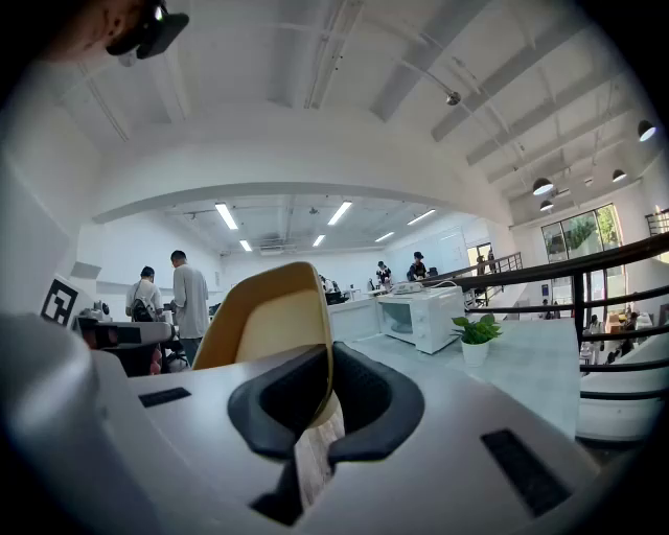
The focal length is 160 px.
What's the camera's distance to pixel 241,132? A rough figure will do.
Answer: 133 centimetres
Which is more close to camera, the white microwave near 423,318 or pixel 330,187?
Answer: the white microwave near 423,318
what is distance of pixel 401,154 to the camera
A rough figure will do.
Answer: 207 centimetres
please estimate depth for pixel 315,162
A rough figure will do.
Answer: 154 centimetres
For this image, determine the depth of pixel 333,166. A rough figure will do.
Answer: 161 centimetres
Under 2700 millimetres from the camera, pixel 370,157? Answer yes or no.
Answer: yes
